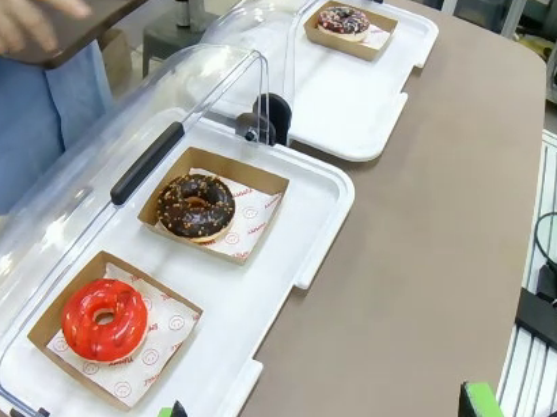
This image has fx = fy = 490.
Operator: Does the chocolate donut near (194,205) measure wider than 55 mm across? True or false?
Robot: True.
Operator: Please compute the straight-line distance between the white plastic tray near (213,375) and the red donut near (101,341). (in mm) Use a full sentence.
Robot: distance from the white plastic tray near (213,375) to the red donut near (101,341) is roughly 119 mm
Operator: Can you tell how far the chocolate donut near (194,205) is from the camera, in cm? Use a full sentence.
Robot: Along the camera's viewing axis, the chocolate donut near (194,205) is 57 cm out.
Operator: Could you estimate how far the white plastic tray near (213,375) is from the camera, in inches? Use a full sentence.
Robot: The distance between the lens and the white plastic tray near (213,375) is 19 in.
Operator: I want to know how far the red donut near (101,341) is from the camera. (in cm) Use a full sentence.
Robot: Seen from the camera, the red donut near (101,341) lies at a depth of 47 cm.
